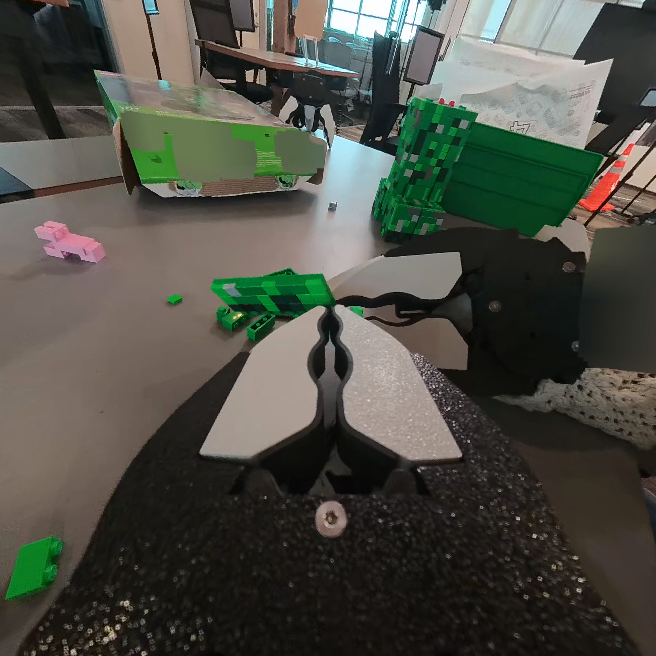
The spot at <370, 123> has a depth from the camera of 184.3 cm.
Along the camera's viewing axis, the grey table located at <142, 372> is 17.8 cm out.
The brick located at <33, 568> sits 10.6 cm from the camera.
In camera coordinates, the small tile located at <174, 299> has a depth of 22.3 cm.
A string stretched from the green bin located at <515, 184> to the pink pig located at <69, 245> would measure 56.3 cm.
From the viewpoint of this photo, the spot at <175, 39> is 314.6 cm away.
